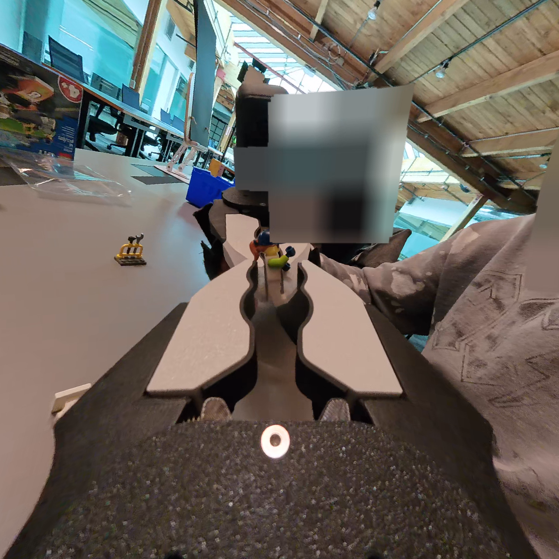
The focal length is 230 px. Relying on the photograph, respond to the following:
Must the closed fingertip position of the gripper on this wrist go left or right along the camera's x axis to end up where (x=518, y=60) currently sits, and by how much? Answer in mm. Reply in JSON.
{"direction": "right", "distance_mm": 2853}

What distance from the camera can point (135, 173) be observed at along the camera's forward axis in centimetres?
73.0

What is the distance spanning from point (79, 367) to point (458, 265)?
432mm

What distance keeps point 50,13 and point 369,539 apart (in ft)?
23.067

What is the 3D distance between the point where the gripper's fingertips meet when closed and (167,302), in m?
0.179

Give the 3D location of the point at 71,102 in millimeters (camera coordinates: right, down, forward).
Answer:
(-354, -302, 399)

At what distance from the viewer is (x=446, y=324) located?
31.0 centimetres

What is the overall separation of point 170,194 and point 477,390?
78.7 cm

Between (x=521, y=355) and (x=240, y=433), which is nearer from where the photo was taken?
(x=240, y=433)

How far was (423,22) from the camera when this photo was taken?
112.13 inches

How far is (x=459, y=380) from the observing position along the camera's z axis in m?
0.257

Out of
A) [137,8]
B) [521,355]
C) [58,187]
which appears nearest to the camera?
[521,355]

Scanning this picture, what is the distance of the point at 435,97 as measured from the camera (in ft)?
13.364

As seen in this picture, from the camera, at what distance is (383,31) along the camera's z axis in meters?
3.418

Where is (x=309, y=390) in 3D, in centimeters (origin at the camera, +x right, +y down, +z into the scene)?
(0.9, 3.5, 7.3)

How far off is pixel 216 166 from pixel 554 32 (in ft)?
12.712

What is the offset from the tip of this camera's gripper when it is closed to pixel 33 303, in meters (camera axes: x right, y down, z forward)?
(-0.194, 0.028, 0.042)

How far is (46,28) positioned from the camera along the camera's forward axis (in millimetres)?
3962

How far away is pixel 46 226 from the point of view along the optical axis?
0.907ft

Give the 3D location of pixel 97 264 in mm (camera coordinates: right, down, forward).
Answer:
(-205, -17, 264)

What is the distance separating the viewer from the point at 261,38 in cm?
494.9

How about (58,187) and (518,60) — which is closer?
(58,187)

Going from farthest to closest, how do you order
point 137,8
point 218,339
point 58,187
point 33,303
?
1. point 137,8
2. point 58,187
3. point 33,303
4. point 218,339

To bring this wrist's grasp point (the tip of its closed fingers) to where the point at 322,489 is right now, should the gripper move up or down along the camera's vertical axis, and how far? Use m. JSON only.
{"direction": "down", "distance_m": 0.048}

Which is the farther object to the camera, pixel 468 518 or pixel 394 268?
pixel 394 268

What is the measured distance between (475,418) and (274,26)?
18.741ft

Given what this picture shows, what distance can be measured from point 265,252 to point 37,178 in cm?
42.6
